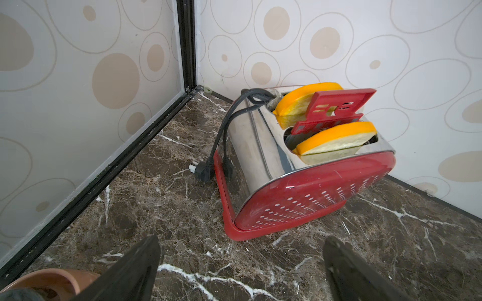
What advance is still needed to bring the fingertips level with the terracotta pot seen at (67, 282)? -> around 3.9 cm
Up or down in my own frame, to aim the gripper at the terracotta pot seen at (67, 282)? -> down
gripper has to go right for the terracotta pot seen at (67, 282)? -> no
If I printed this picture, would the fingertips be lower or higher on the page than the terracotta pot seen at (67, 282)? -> higher
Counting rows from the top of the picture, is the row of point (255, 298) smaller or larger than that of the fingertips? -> larger
